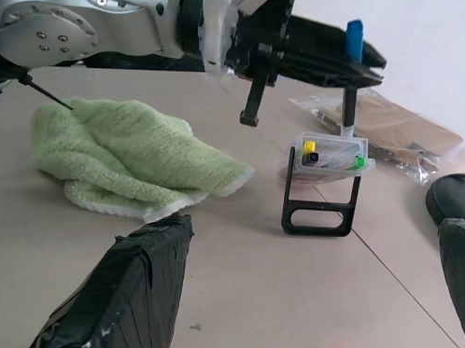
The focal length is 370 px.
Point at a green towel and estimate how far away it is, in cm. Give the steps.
Location: (129, 160)
Endpoints: (32, 139), (245, 182)
Size in pixels = sqrt((245 - 32)**2 + (182 - 139)**2) = 217 px
Physical size ~ 23.1 cm
Distance = focal length * physical size / size in pixels = 370 * 23.1 / 217 = 39.4 cm
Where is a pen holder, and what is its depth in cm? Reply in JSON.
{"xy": [291, 206], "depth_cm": 35.5}
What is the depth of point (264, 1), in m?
0.23
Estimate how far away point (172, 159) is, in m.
0.36
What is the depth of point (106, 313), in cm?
5.9
